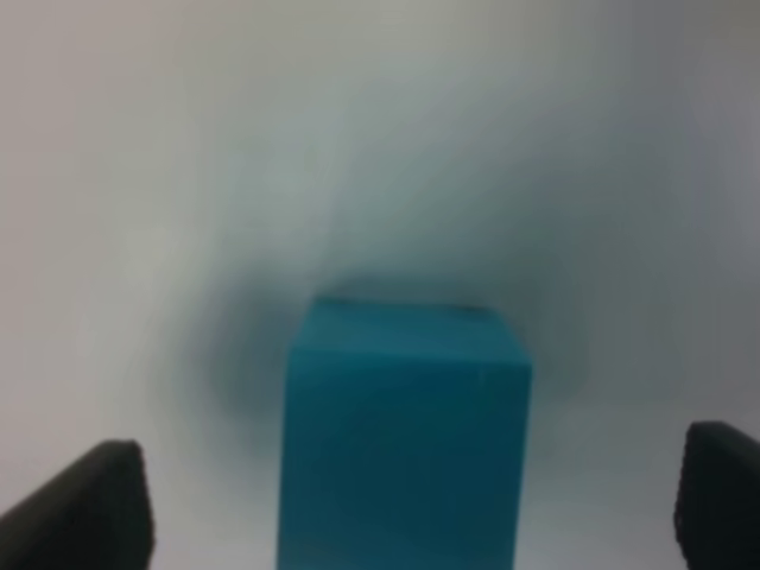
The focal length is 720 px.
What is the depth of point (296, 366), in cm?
11.3
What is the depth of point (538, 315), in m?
0.154
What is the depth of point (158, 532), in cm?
15.9
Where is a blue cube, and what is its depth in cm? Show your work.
Pixel: (403, 441)
Endpoints: (283, 432), (525, 446)
Size in the image = √((525 − 283)² + (446 − 432)²) = 242 px
True size ≈ 3.8 cm
Distance from the camera = focal length × true size / size in the image = 720 × 3.8 / 242 = 11.3 cm
